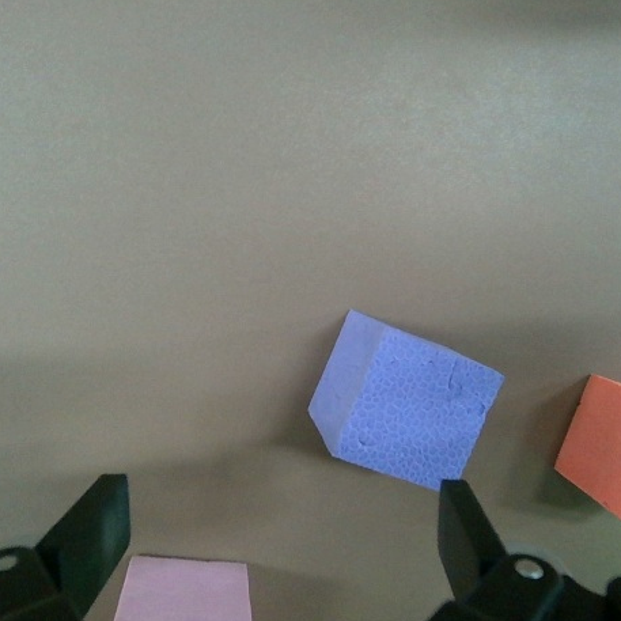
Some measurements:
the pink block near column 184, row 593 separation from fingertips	5 in
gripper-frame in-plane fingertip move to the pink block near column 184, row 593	2 in to the left / 3 in down
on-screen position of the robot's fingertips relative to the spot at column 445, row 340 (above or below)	below
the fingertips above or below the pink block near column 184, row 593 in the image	above
